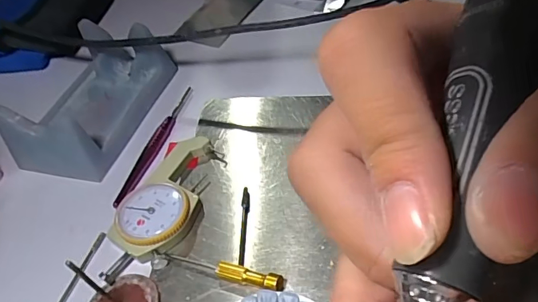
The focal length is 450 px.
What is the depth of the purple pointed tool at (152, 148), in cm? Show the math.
Edges: (191, 87), (115, 208)
True span across the line of sight: about 8.9 cm
Span in pixels = sqrt((191 - 115)^2 + (208 - 87)^2) = 143 px
Depth = focal length * true span / span in pixels = 450 * 8.9 / 143 = 28.0 cm
